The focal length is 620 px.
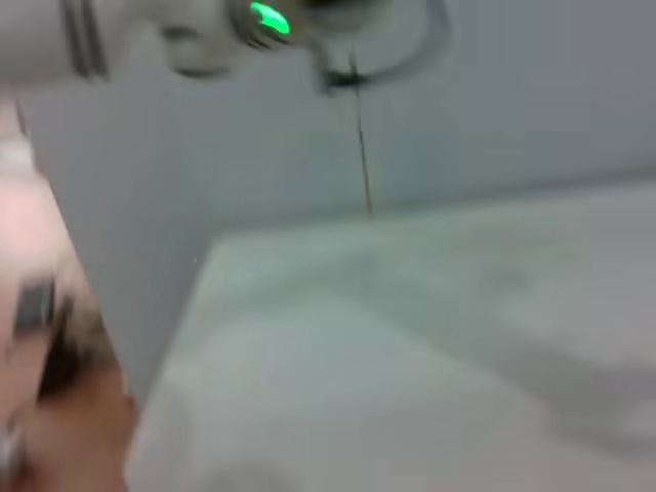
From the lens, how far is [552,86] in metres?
0.747

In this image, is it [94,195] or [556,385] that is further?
[94,195]

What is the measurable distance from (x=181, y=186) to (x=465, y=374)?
0.445 metres

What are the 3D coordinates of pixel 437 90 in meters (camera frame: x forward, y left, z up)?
(0.739, -0.121, 0.186)

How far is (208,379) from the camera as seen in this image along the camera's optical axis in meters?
0.588

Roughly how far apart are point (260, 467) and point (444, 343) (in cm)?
20.7

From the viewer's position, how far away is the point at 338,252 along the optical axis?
779 millimetres

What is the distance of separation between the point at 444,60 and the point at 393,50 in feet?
0.203

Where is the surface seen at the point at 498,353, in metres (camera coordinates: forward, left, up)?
(0.561, -0.147, -0.095)

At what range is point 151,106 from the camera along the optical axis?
75.0 cm

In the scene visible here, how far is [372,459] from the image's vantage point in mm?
475

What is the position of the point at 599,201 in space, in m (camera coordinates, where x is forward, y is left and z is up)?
(0.805, -0.339, 0.059)

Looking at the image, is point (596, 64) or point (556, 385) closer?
point (556, 385)

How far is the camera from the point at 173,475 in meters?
0.485

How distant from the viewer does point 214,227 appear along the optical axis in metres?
0.825

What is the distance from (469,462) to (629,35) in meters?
0.535

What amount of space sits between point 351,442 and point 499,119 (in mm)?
454

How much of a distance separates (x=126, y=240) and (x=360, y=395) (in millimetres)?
443

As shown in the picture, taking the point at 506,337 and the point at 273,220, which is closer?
the point at 506,337

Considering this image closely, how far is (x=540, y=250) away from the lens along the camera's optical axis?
2.341 feet

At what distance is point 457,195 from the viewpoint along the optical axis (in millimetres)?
808
